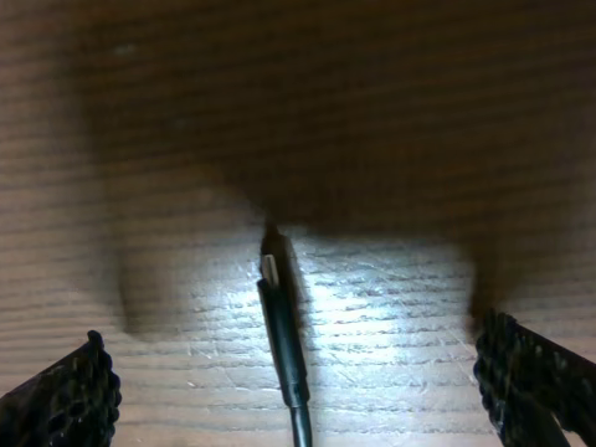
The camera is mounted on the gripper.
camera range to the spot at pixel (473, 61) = 3.1 inches
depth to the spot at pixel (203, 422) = 4.7 inches
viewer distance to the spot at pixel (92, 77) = 3.3 inches
